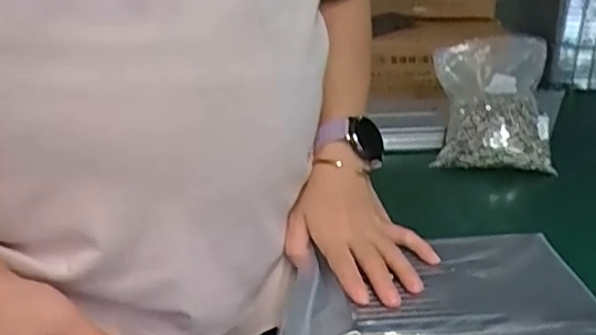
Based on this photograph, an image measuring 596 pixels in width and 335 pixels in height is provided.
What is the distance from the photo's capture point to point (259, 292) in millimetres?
543

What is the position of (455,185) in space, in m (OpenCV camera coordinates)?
(0.202, 0.023, 0.808)

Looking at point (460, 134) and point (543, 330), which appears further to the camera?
point (460, 134)

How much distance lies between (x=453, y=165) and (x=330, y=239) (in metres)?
0.309

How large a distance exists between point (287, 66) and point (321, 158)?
6.83 inches

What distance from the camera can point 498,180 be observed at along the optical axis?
786mm

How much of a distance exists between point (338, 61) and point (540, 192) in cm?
33.4

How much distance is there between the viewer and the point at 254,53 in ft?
1.122

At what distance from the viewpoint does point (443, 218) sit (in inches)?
33.38

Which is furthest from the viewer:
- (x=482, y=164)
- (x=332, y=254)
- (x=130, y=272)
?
(x=482, y=164)

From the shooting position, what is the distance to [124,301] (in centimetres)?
45.1

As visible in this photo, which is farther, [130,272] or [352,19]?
[352,19]

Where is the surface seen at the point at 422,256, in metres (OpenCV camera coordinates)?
(0.104, 0.074, 0.524)

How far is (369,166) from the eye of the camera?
0.593 meters

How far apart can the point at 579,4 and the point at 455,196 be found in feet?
1.676

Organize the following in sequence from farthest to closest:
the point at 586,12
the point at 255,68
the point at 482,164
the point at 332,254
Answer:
the point at 586,12, the point at 482,164, the point at 332,254, the point at 255,68

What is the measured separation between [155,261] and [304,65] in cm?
17.6

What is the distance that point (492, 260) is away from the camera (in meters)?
0.519

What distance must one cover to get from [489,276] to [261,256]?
185 mm

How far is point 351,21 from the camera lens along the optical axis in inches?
24.14

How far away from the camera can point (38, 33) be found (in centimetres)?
38.2

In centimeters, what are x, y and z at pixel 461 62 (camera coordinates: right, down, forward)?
(22.2, -14.3, 85.1)

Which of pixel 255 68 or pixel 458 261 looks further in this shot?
pixel 458 261
